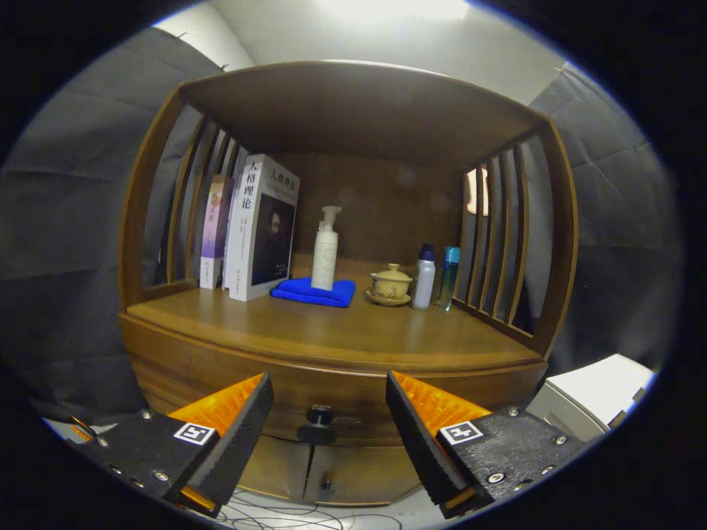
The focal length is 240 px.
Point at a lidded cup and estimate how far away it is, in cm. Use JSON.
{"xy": [391, 283], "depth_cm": 41.4}
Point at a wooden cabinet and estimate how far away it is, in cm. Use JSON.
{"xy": [160, 368], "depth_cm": 21.6}
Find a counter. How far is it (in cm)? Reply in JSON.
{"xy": [336, 335], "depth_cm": 27.2}
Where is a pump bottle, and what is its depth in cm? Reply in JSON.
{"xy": [325, 250], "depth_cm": 44.1}
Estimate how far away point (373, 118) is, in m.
0.315
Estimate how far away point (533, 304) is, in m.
0.720
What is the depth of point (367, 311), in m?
0.383
